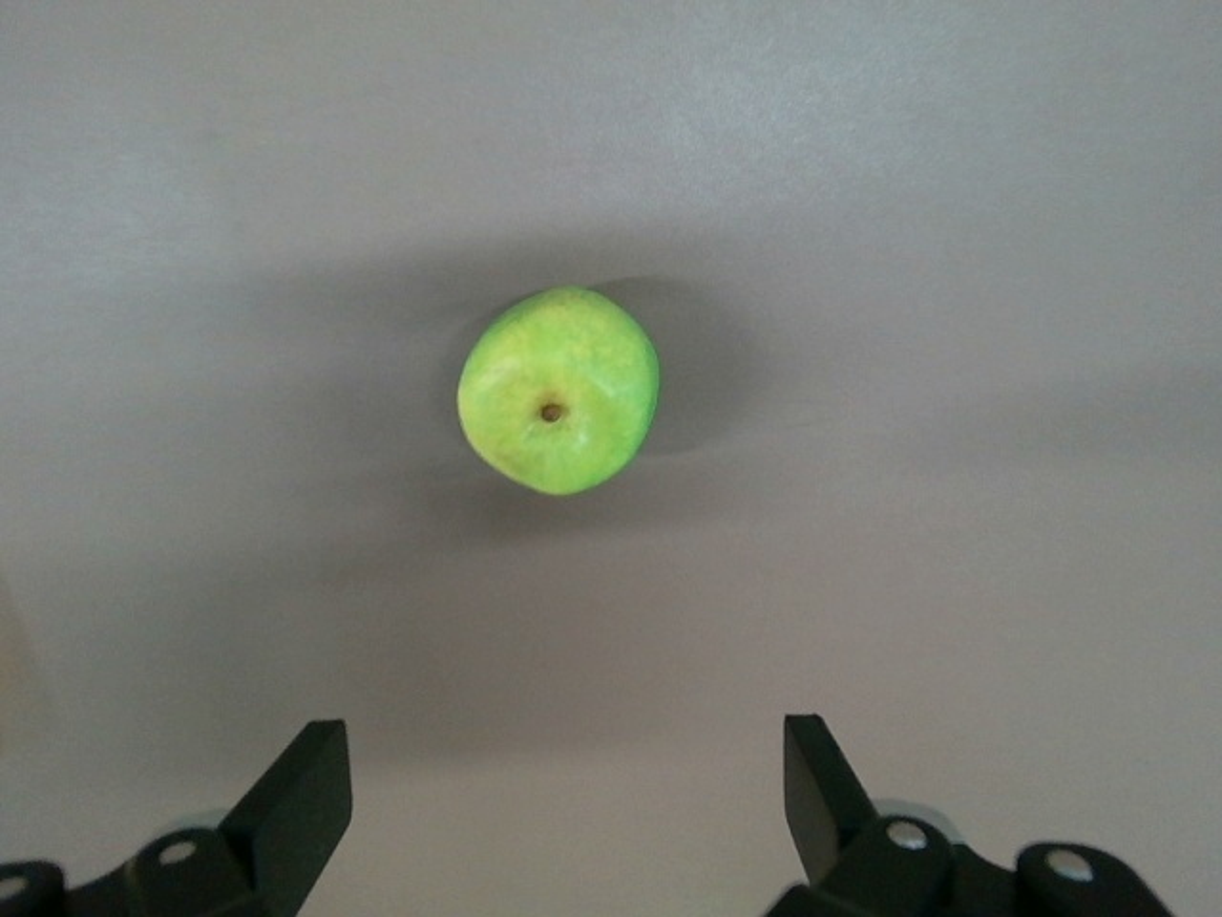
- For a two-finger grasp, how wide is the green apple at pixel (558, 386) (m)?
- The physical width of the green apple at pixel (558, 386) comes out to 0.074 metres.
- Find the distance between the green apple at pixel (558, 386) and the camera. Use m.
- Along the camera's viewing axis, the green apple at pixel (558, 386) is 0.278 metres out.
